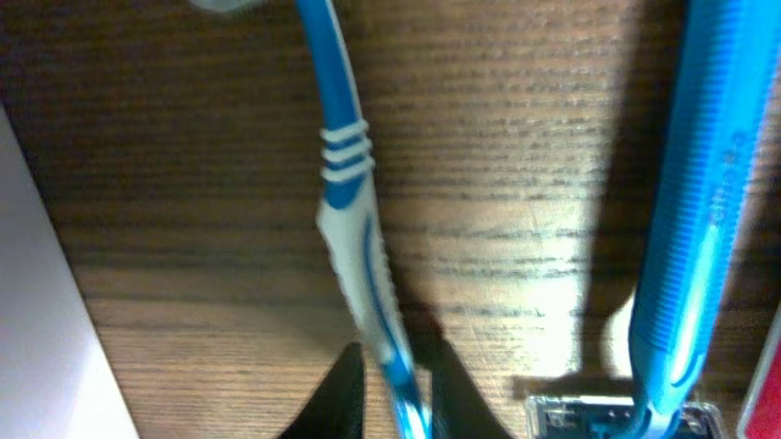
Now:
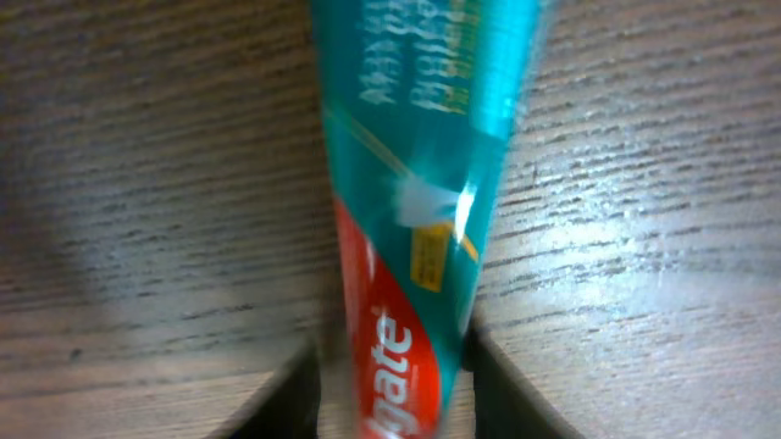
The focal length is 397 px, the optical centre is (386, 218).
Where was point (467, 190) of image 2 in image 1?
out of view
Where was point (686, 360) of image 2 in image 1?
out of view
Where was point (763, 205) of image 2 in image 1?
out of view
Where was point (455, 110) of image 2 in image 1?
out of view
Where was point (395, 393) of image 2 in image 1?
out of view
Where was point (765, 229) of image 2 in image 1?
out of view
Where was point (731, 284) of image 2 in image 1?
out of view
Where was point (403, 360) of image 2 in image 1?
out of view
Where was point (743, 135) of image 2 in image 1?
out of view
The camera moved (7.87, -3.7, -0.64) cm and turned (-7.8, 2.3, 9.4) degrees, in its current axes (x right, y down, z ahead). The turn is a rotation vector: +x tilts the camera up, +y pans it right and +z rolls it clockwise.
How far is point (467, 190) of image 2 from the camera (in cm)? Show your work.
Same point in image 1: out of view, so can't triangulate
Depth by eye ~ 6.4 cm
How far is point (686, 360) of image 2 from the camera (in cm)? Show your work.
Same point in image 1: out of view, so can't triangulate
Depth by eye ~ 10.1 cm
